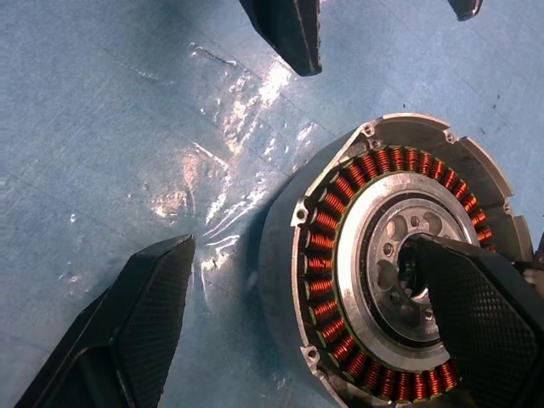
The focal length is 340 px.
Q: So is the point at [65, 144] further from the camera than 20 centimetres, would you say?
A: No.
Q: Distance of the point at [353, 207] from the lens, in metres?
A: 0.107 metres.
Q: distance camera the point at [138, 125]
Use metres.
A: 0.110 metres.
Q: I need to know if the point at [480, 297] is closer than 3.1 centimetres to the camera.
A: No.
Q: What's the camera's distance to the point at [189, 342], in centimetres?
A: 10.7 centimetres.
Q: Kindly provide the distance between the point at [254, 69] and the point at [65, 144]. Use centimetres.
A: 7.3 centimetres.
